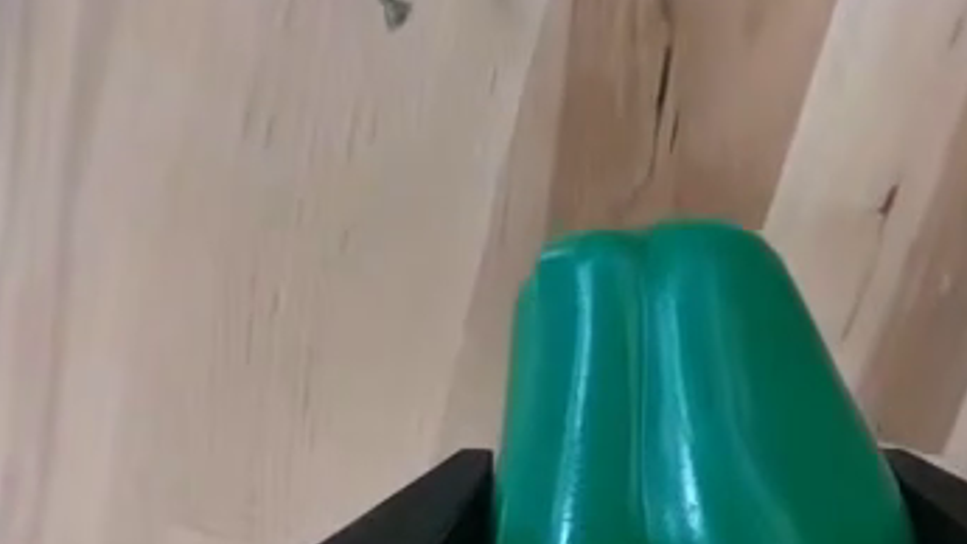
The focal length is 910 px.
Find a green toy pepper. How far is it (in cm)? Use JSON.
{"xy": [690, 388], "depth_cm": 8.6}
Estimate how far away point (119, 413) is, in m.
0.156
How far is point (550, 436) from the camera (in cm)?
8.8
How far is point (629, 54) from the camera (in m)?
0.145
